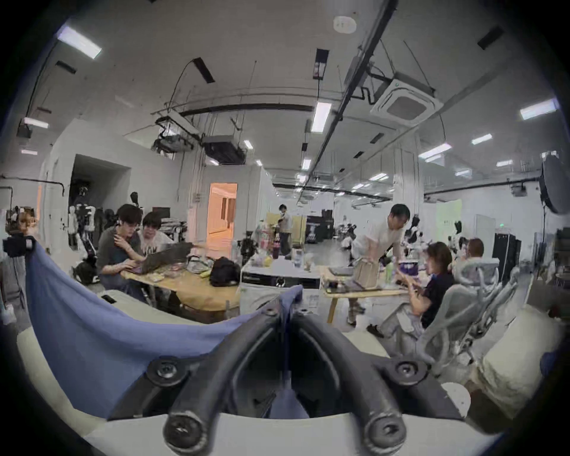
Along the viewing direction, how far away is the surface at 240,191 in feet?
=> 19.4
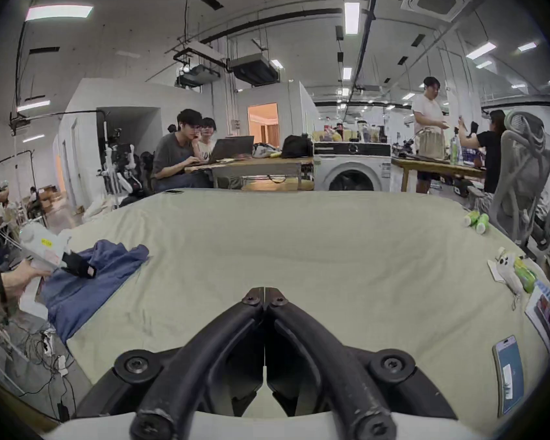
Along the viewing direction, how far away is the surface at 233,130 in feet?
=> 18.7
